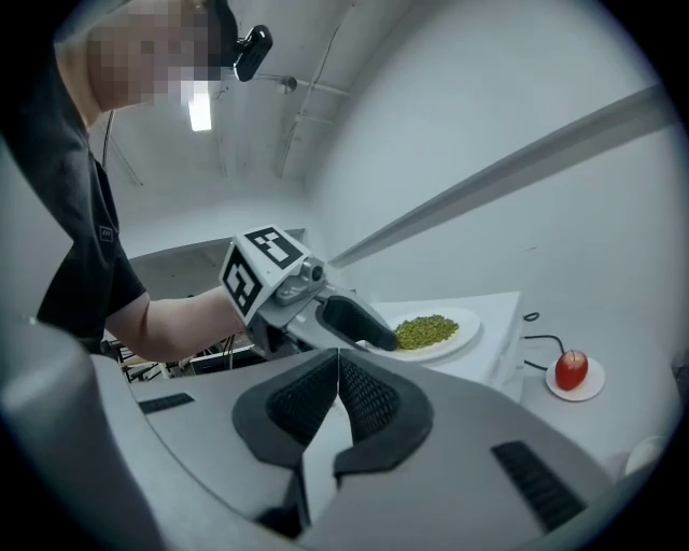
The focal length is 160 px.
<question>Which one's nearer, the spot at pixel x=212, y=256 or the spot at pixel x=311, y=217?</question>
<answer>spot at pixel x=311, y=217</answer>
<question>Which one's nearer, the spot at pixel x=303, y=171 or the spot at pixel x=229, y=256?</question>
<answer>spot at pixel x=229, y=256</answer>
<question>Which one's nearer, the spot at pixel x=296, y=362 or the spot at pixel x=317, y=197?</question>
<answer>spot at pixel x=296, y=362</answer>
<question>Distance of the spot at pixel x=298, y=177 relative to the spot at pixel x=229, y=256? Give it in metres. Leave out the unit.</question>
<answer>3.24</answer>
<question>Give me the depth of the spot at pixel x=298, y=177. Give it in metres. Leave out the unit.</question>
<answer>2.74</answer>
